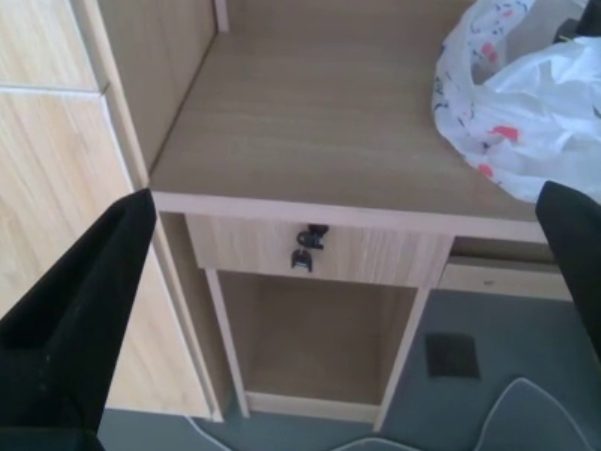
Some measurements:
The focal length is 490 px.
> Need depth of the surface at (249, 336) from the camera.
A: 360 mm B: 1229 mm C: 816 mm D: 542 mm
C
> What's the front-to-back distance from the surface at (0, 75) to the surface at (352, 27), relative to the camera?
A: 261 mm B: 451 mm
A
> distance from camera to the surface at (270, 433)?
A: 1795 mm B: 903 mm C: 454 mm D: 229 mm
B
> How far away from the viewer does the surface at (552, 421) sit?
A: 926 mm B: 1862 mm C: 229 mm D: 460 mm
A
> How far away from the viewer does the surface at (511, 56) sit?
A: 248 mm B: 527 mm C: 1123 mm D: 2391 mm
B
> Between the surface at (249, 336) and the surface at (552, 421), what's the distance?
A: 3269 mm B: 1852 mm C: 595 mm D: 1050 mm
C
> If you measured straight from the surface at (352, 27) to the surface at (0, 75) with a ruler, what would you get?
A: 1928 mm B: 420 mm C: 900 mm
B
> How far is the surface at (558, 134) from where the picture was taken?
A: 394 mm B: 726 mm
A
